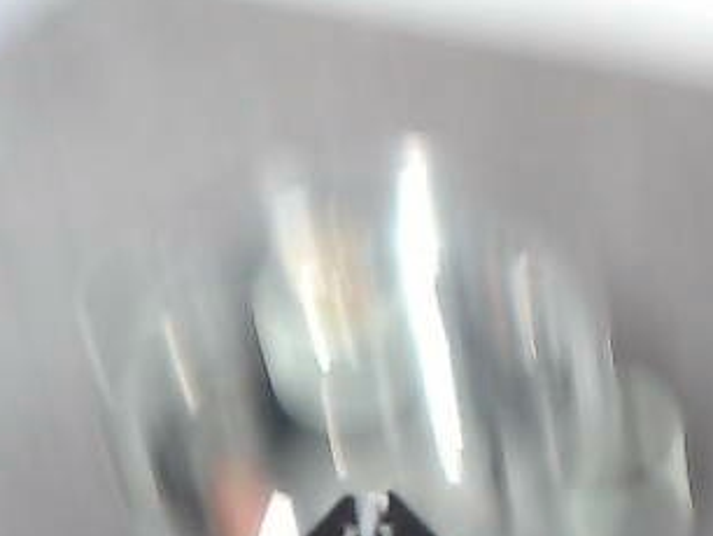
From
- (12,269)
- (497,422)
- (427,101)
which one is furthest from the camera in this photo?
(427,101)

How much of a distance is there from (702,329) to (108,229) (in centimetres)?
42.6

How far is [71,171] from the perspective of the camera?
84.0 cm

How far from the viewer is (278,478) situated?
0.57 m

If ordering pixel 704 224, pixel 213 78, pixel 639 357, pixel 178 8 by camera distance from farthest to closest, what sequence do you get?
pixel 178 8 > pixel 213 78 > pixel 704 224 > pixel 639 357

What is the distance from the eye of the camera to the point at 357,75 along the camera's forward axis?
88.2 cm

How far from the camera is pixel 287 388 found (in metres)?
0.59

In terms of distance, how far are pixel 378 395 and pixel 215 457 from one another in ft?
0.32

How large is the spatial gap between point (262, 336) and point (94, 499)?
14.0 cm

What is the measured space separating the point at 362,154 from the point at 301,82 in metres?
0.11

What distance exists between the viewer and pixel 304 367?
23.29 inches

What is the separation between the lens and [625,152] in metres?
0.77

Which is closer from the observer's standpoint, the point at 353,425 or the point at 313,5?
the point at 353,425

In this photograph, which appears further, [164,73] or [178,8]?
[178,8]

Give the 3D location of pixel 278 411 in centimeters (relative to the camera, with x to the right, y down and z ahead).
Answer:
(-4.4, 8.1, 58.8)

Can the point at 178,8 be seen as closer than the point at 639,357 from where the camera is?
No

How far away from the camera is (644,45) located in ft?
2.80

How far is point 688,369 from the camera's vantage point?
2.046 feet

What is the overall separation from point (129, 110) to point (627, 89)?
1.330ft

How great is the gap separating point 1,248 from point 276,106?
0.24 meters

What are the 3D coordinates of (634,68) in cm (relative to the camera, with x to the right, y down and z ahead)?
(21.9, -15.6, 83.2)

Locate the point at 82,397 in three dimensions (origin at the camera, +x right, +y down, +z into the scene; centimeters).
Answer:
(-17.5, 8.3, 67.2)

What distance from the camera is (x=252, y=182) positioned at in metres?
0.80
